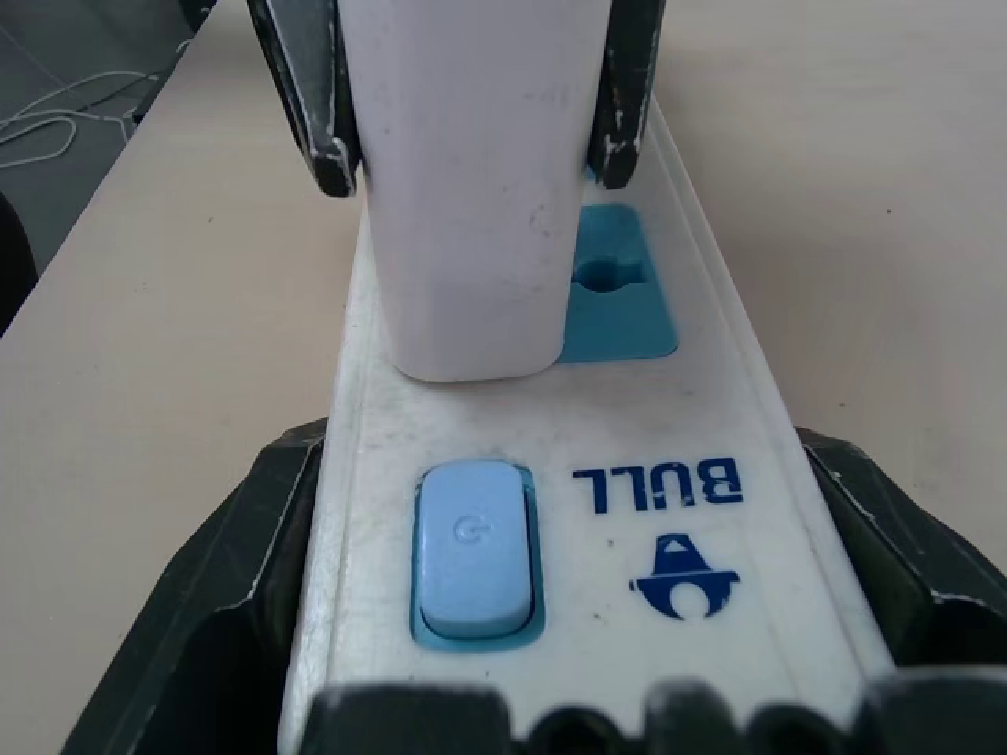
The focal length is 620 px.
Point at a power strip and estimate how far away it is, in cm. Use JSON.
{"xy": [631, 423], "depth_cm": 7.6}
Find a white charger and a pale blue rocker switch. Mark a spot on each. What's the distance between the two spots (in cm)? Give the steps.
White charger: at (466, 189), depth ~ 6.3 cm
Pale blue rocker switch: at (469, 546), depth ~ 6.5 cm
Gap in the image plane ~ 3.7 cm
Depth gap = 6.5 - 6.3 = 0.2 cm
Distance = sqrt(gap in the image plane**2 + depth gap**2) = sqrt(3.7**2 + 0.2**2) = 3.7 cm
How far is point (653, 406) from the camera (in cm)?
7.7
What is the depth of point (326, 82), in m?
0.064
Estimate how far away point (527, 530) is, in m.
0.068
